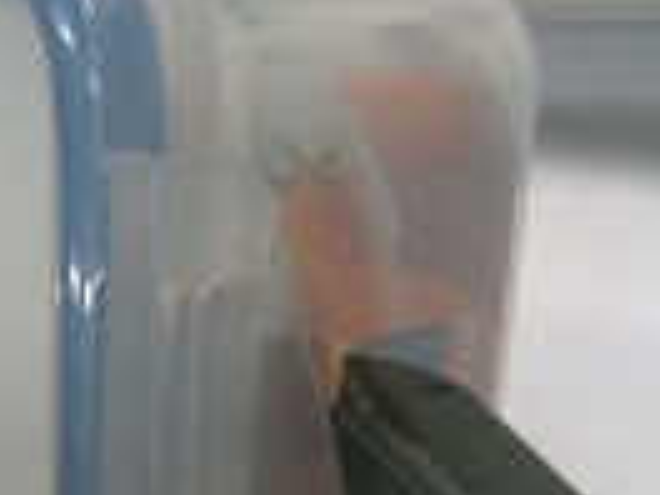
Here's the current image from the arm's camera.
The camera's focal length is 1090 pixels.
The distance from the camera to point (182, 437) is 9 centimetres.
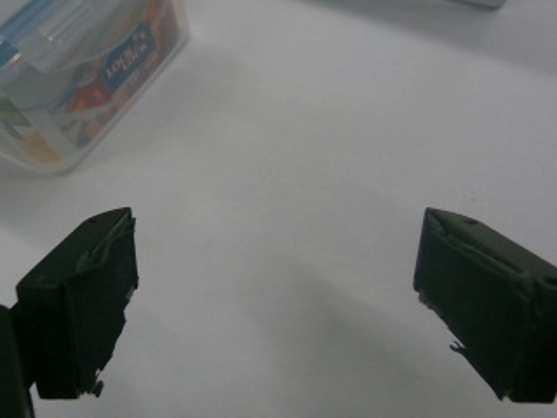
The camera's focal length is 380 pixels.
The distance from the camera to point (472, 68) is 21 centimetres.
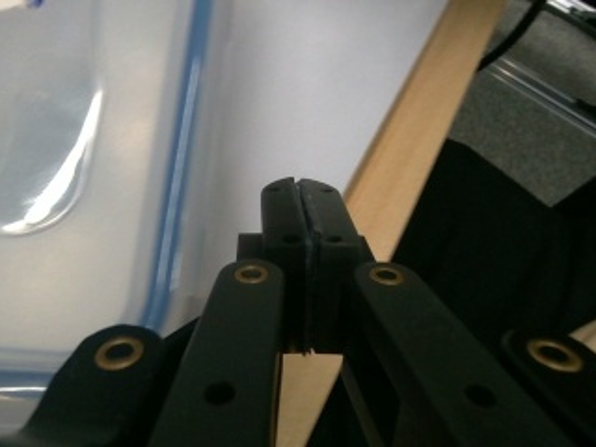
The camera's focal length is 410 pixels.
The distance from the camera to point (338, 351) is 9 centimetres.
